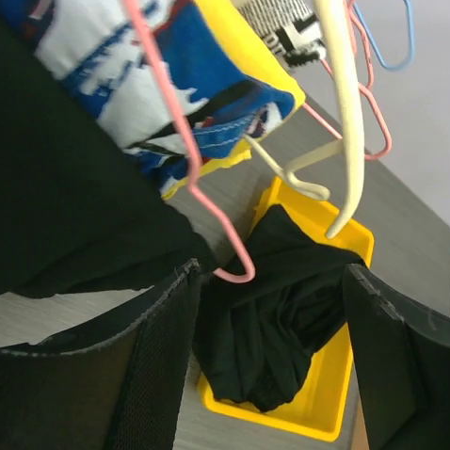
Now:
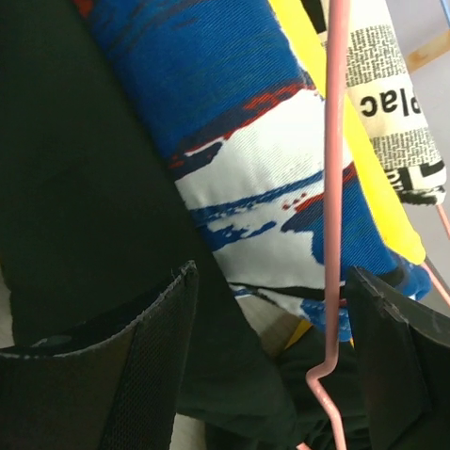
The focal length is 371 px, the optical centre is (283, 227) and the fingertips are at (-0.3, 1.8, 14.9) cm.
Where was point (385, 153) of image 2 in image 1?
[258, 17]
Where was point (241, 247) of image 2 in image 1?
[116, 100]
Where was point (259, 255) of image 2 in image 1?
[132, 102]
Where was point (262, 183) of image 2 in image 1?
[105, 22]
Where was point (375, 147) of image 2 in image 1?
[247, 12]
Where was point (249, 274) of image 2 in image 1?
[133, 128]
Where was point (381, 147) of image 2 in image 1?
[253, 11]
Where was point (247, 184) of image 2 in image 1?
[93, 28]
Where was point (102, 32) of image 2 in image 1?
out of view
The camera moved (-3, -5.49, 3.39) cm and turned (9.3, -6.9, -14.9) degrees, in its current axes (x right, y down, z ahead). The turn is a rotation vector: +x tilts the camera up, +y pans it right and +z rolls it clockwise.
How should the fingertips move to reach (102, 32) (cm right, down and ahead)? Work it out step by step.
In image 1: out of view, so can't triangulate
Depth: about 15.4 cm
Right of the camera = (x - centre x) * depth / focal length = (102 - 283) * 15.4 / 371 = -7.5 cm
Down from the camera = (y - centre y) * depth / focal length = (32 - 227) * 15.4 / 371 = -8.1 cm
Offset = (right, down, depth) - fingertips = (-7.5, -8.1, 15.4) - (-0.3, 1.8, 14.9) = (-7.2, -9.9, 0.5) cm
If I closed now, would that point be between the fingertips? no
